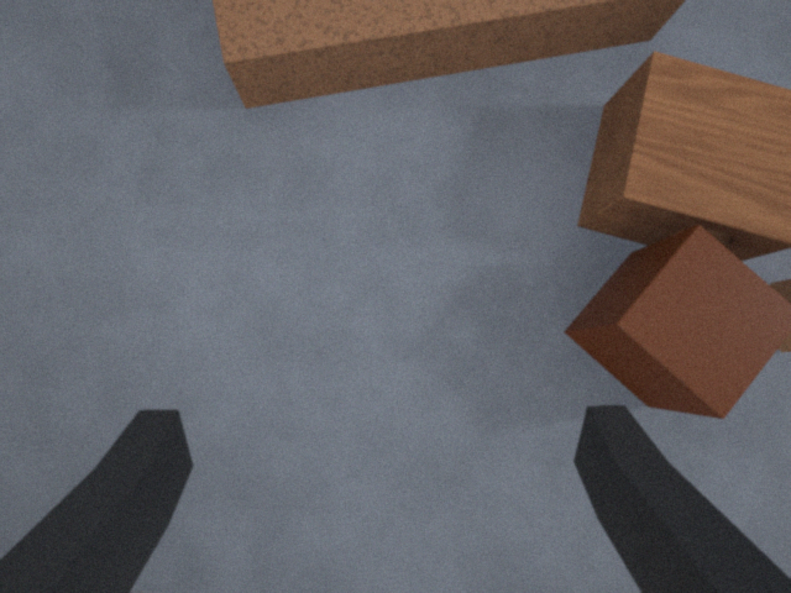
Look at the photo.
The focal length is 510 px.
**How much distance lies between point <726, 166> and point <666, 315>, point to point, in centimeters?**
6.7 cm

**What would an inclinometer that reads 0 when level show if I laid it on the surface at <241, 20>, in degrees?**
0°

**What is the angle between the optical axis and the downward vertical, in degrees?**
8°

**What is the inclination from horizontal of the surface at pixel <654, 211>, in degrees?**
89°

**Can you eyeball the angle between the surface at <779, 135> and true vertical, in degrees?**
90°

